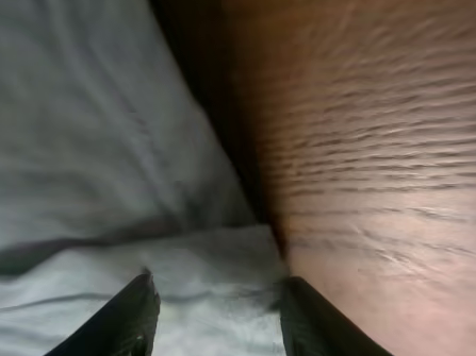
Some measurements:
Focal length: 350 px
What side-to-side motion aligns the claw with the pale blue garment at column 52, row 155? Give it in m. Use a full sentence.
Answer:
The left/right displacement of the pale blue garment at column 52, row 155 relative to the tool tip is 0.047 metres left.
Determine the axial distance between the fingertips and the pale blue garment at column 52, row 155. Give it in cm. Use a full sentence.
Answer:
Depth-wise, along the approach, the pale blue garment at column 52, row 155 lies in front of the fingers by 1.8 centimetres.
